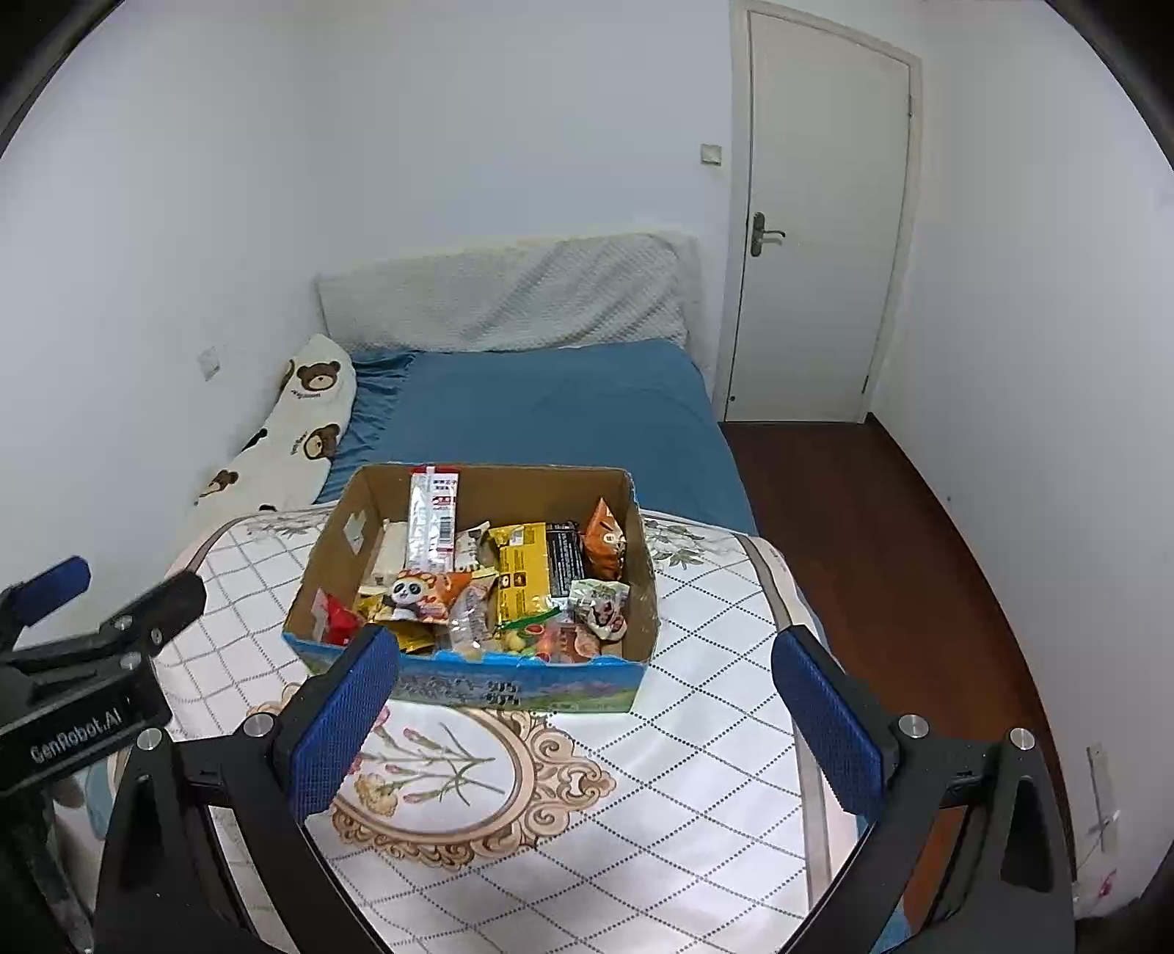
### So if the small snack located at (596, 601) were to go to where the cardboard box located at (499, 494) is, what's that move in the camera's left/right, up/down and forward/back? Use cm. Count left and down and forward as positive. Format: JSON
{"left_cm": 12.2, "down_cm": -11.1, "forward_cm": 9.9}

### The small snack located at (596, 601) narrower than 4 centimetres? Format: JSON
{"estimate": false}

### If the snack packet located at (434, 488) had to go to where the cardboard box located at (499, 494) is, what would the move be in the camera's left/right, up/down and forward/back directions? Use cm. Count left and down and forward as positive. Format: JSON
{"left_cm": -6.9, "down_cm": 0.8, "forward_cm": 5.3}

